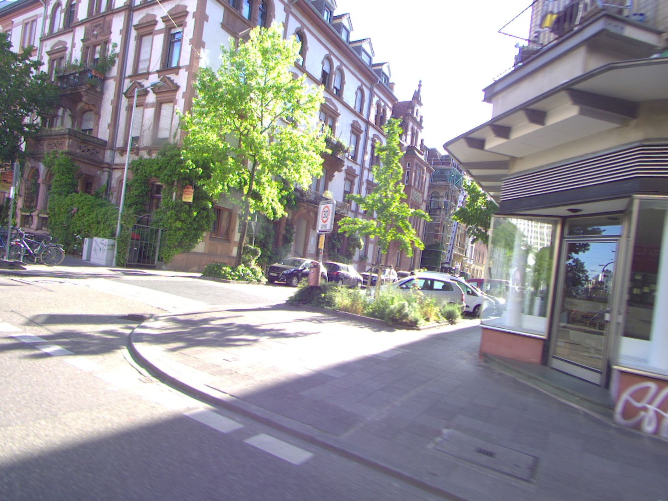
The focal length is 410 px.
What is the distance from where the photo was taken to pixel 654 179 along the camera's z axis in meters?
4.88

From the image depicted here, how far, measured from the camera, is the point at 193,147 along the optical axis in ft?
63.4

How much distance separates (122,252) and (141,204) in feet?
12.7

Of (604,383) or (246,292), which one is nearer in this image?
(604,383)

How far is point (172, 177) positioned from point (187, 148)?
6.86ft

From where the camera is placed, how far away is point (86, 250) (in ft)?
58.1

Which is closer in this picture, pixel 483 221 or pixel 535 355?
pixel 535 355

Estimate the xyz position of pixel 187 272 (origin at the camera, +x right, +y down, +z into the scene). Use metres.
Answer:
(-6.92, 0.99, 19.48)

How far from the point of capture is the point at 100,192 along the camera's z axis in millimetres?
21465

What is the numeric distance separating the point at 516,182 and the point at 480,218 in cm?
2263

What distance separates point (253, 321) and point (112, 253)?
10959 millimetres

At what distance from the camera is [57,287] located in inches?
398

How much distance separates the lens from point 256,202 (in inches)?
750

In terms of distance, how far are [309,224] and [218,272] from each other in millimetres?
11316

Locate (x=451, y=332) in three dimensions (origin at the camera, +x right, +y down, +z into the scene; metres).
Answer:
(3.26, 2.18, 11.27)

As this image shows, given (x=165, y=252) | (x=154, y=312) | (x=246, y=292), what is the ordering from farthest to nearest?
(x=165, y=252), (x=246, y=292), (x=154, y=312)

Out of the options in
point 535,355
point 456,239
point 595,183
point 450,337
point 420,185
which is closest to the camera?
point 595,183

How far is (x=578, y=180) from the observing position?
5.87m

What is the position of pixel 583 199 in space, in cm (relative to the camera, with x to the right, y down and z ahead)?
(346, -67, 572)

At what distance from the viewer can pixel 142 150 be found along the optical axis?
20311 mm

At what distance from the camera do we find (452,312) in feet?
44.8

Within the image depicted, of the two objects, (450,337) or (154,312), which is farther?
(450,337)

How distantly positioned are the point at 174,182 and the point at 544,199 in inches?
643
